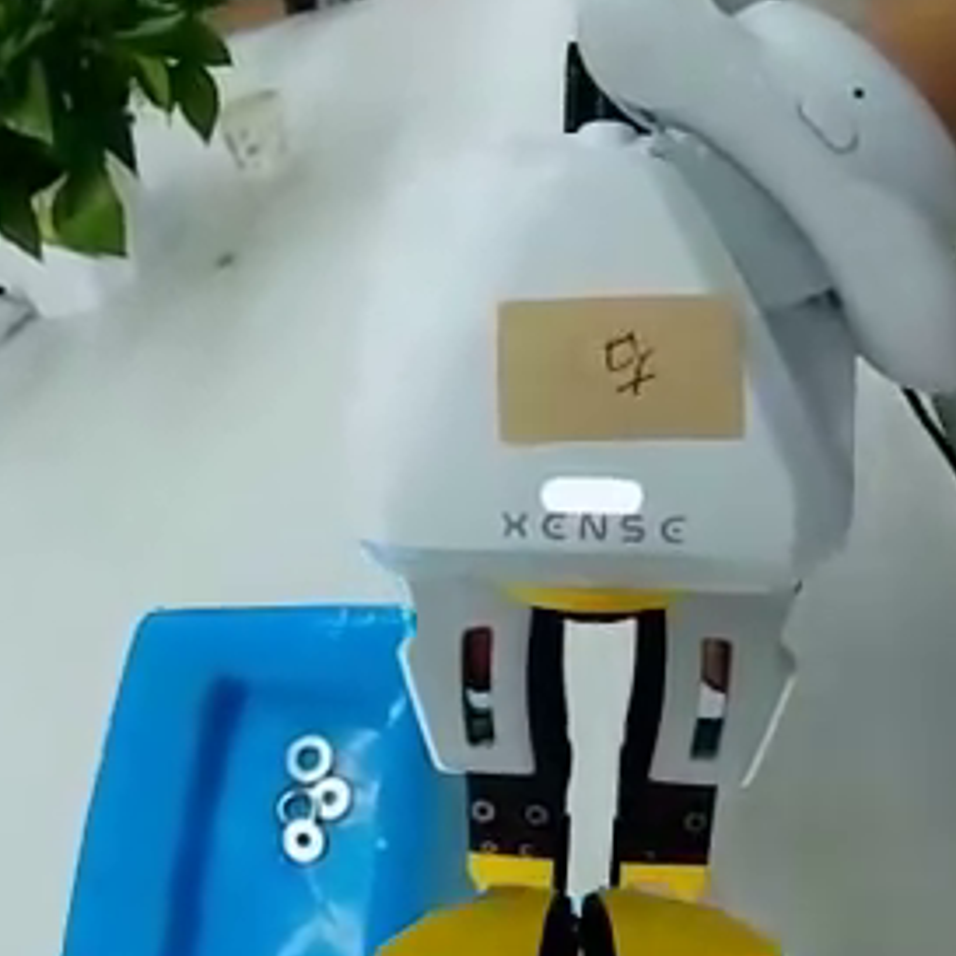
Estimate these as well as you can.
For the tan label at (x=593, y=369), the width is 1.5 centimeters.
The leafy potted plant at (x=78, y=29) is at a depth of 31.5 centimeters.
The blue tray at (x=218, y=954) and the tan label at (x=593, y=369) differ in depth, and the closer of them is the tan label.
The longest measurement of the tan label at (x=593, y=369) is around 2.6 centimeters.
